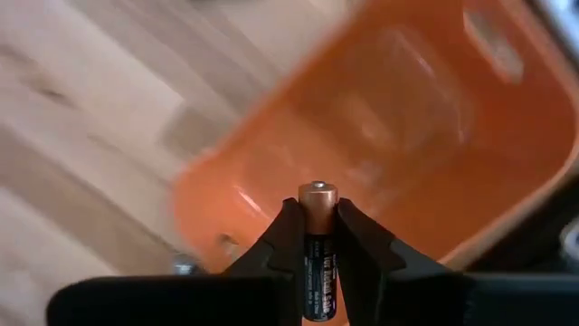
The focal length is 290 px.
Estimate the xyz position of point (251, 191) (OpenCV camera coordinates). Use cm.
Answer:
(-2.7, 1.8, 18.4)

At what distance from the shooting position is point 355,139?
17.0 cm

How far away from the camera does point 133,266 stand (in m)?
0.204

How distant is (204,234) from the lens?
19.4 cm

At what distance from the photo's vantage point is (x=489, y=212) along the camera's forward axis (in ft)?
0.575

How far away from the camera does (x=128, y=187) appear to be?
0.190 metres

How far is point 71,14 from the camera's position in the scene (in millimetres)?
166

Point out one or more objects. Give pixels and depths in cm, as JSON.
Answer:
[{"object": "orange tray", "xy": [408, 136], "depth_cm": 16.5}]

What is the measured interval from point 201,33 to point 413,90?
122mm

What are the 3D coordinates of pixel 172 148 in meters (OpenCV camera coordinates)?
(-0.076, -0.009, 0.181)

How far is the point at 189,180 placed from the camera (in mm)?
185

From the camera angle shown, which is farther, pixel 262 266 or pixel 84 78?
pixel 84 78

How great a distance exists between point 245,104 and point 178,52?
48mm

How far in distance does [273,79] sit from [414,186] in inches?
4.06

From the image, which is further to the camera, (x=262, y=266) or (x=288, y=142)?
(x=288, y=142)

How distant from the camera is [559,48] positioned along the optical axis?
0.149 meters

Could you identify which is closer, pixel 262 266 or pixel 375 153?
pixel 262 266

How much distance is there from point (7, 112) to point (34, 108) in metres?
0.019
